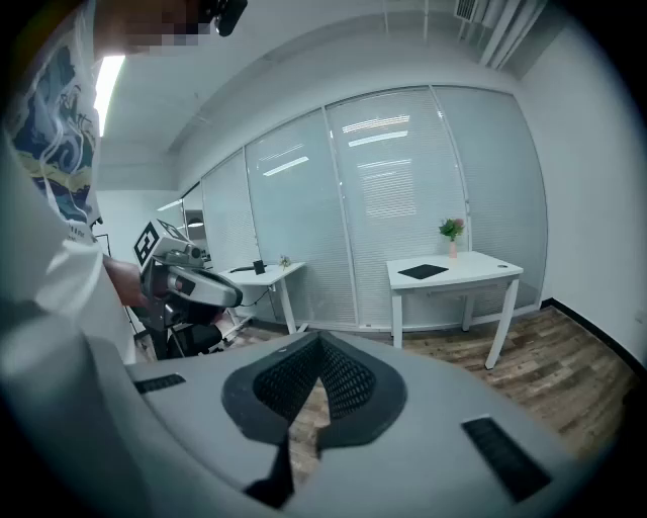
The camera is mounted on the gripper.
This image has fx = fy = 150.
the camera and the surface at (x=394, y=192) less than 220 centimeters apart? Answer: Yes.
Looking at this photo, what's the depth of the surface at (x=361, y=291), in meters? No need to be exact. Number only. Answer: 1.51
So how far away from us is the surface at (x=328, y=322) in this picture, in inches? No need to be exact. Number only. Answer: 68
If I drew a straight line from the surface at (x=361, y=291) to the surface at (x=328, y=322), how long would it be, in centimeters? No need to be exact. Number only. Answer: 58
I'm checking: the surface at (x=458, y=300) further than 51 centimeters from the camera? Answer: Yes.
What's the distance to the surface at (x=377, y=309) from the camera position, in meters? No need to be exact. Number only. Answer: 1.48
